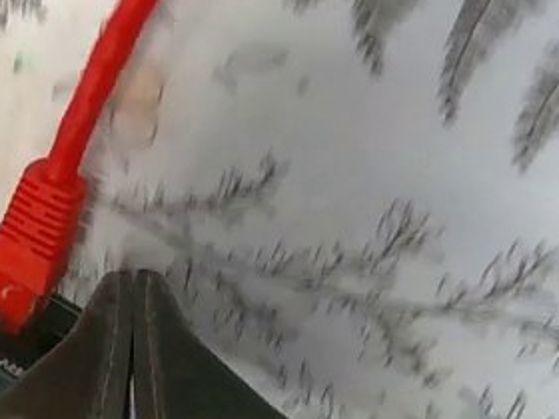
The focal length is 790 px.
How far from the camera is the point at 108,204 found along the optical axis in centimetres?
14.4

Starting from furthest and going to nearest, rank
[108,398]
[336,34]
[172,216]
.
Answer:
1. [172,216]
2. [336,34]
3. [108,398]

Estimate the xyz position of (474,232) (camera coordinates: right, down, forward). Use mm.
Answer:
(30, 4, 129)

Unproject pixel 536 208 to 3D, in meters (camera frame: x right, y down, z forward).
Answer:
(0.038, 0.000, 0.125)

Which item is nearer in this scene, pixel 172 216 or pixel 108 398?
pixel 108 398

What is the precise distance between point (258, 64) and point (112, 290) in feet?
0.14

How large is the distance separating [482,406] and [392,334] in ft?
0.06

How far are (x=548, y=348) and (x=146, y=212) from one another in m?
0.07

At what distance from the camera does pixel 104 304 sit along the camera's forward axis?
120 mm

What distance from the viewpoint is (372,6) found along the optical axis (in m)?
0.12

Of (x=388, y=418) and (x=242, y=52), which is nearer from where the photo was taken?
(x=242, y=52)

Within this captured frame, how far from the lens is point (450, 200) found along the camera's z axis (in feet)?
0.42

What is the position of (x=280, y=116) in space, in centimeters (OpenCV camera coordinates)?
(0.0, -1.5, 12.8)

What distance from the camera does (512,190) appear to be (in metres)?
0.12

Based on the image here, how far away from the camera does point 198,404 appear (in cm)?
8.5

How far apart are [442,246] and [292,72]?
37 mm

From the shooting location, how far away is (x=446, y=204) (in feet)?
0.42

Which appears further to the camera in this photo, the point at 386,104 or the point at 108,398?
the point at 386,104

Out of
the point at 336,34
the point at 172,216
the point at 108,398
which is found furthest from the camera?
the point at 172,216

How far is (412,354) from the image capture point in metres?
0.14

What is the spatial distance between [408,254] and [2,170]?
0.08 metres

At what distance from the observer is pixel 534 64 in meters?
0.12
